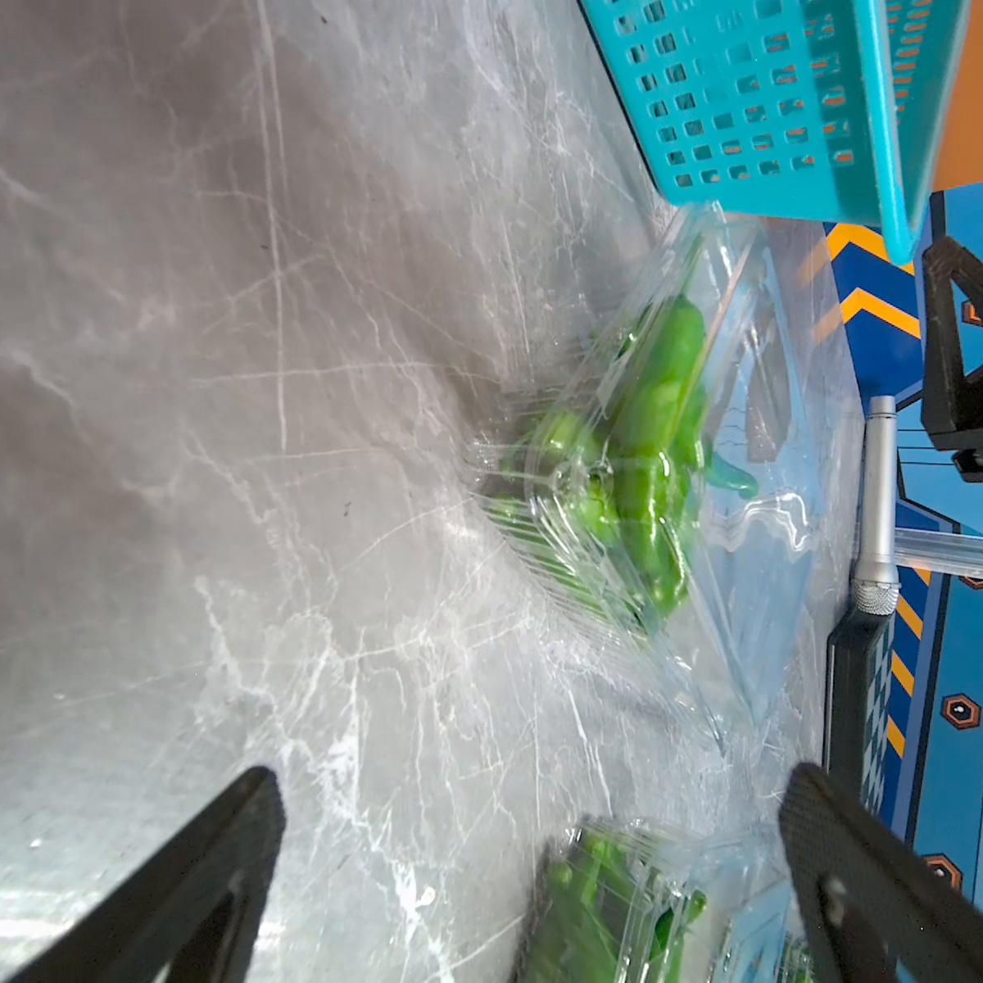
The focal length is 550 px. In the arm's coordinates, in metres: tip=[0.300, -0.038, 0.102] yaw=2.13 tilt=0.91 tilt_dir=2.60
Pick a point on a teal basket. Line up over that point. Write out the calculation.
Teal basket: pixel (785, 100)
Going straight down, the gripper lands at: (297, 656)
Error right in the picture ≈ 0.155 m
Error up in the picture ≈ 0.170 m
Picture right, in the arm's axes = (cos(yaw), sin(yaw)) = (cos(2.13), sin(2.13)) = (-0.531, 0.848)
Picture up, in the arm's axes = (-sin(yaw), cos(yaw)) = (-0.848, -0.531)
Move = error right × picture right + error up × picture up = 0.155 × (-0.531, 0.848) + 0.170 × (-0.848, -0.531) = (-0.226, 0.041) m
New position = tip + move = (0.300, -0.038) + (-0.226, 0.041) = (0.074, 0.003) m
Distance to move = √((-0.226)² + 0.041²) = 0.230 m
Lined up before the move (within 0.02 m)? 0.230 ≥ 0.02, so no
